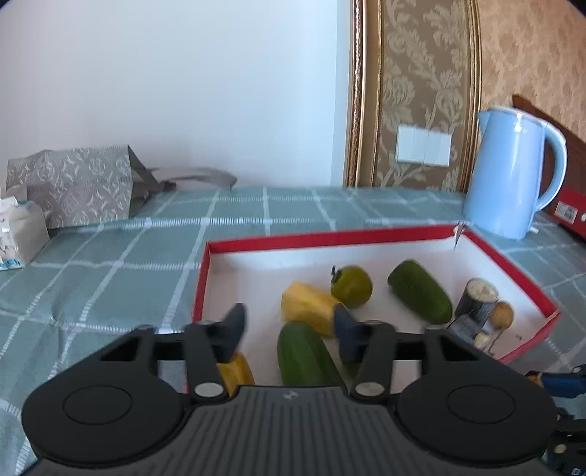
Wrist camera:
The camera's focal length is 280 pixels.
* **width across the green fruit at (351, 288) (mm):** 35
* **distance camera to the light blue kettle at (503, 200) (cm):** 37.4
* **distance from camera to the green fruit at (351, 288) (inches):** 8.4
